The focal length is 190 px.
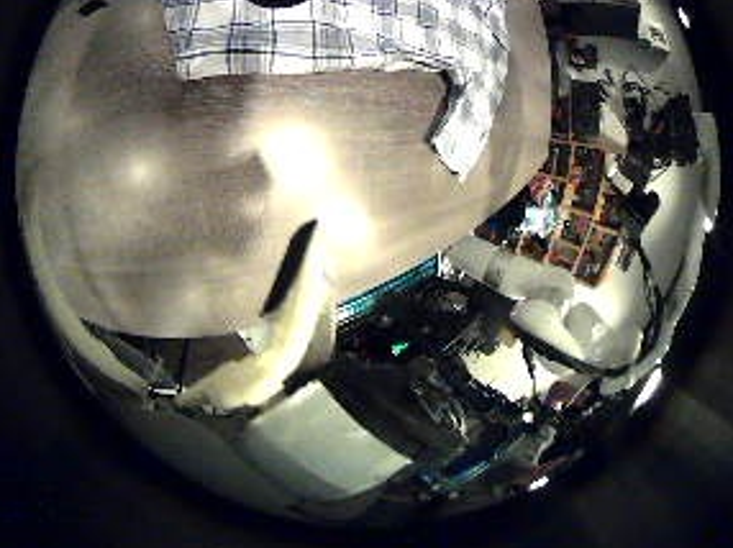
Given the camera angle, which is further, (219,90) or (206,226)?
(206,226)

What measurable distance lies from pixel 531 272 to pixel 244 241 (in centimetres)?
47.8

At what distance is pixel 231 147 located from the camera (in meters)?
0.11

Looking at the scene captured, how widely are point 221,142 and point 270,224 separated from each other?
0.08m

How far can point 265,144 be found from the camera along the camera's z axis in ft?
0.38

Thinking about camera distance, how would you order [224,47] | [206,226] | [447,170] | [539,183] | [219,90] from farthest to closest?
[539,183]
[447,170]
[206,226]
[219,90]
[224,47]

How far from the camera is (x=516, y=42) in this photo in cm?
13.3

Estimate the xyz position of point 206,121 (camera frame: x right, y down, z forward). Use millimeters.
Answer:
(-122, -92, 84)

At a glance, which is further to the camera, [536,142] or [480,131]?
[536,142]

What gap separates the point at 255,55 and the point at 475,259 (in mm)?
512

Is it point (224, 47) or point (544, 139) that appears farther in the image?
point (544, 139)

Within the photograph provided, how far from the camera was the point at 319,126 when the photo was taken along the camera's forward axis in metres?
0.12

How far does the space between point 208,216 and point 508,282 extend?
0.49 m

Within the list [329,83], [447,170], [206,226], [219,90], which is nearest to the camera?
[219,90]

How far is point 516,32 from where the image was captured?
0.374 ft

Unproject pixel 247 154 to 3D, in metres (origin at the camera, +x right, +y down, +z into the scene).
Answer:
(-0.095, -0.081, 0.115)

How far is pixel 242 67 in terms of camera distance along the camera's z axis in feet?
0.21

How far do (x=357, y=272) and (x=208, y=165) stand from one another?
0.636ft

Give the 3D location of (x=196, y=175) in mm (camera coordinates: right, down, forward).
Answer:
(-134, -57, 106)

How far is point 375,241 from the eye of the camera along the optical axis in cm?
23.4

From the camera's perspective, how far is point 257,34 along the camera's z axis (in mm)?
49

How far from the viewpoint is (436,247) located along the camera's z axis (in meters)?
0.31

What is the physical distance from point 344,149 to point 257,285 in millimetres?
162
